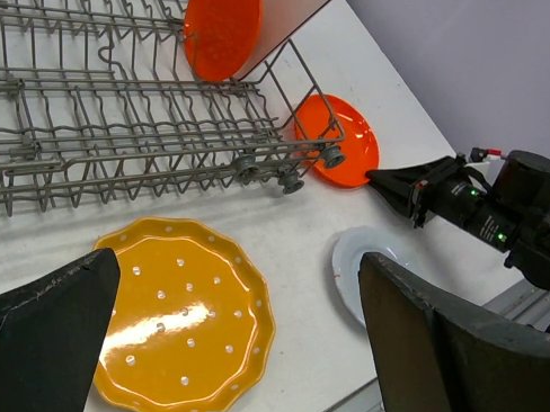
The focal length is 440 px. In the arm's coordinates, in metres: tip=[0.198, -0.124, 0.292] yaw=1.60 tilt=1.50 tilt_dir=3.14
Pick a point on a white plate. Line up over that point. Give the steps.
White plate: pixel (356, 241)
Spot straight below the gripper: (92, 408)
Gap right in the picture ≈ 0.279 m
Gap up in the picture ≈ 0.221 m
Picture right, in the arm's axes = (cos(yaw), sin(yaw)) = (cos(1.60), sin(1.60)) = (-0.029, 1.000)
Picture up, in the arm's axes = (-sin(yaw), cos(yaw)) = (-1.000, -0.029)
Move = gap right × picture right + gap up × picture up = 0.279 × (-0.029, 1.000) + 0.221 × (-1.000, -0.029) = (-0.229, 0.273) m
Target = tip + move = (0.198, -0.124) + (-0.229, 0.273) = (-0.031, 0.149) m
Distance to move = √((-0.229)² + 0.273²) = 0.356 m
Lined up already (within 0.02 m)? 0.356 ≥ 0.02, so no
